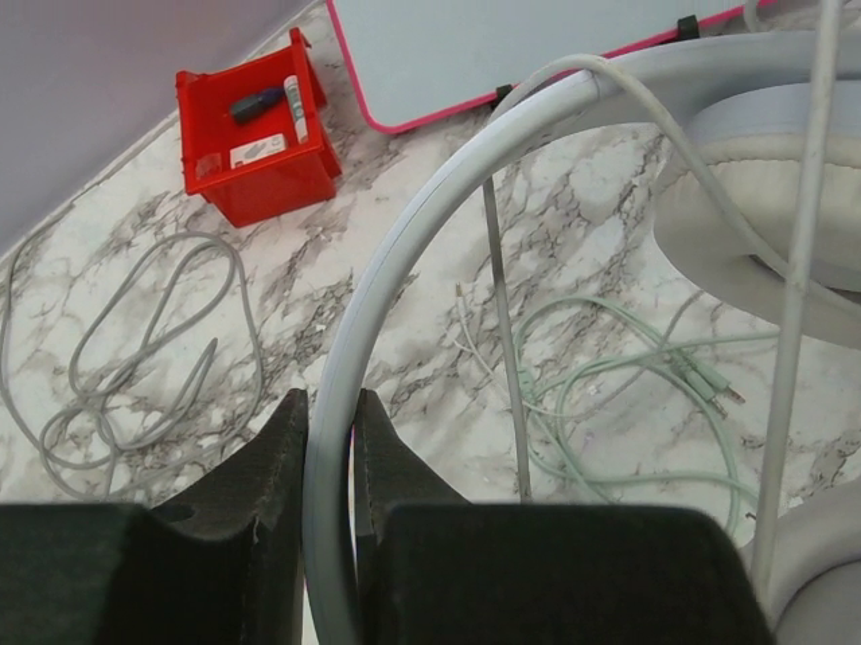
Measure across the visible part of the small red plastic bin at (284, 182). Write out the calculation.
Real size ≈ 12.1 cm
Edges: (183, 156), (318, 111)
Size in the image = √((318 − 183)² + (156 − 111)²) = 142 px
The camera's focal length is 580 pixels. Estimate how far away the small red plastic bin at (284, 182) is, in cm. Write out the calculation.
Depth = focal length × real size / size in the image = 580 × 12.1 / 142 = 49.4 cm
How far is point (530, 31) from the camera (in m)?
0.475
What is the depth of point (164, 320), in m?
0.530
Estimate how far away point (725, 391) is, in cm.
39.1
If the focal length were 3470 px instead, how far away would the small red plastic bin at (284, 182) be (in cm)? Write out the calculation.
Depth = focal length × real size / size in the image = 3470 × 12.1 / 142 = 295.7 cm
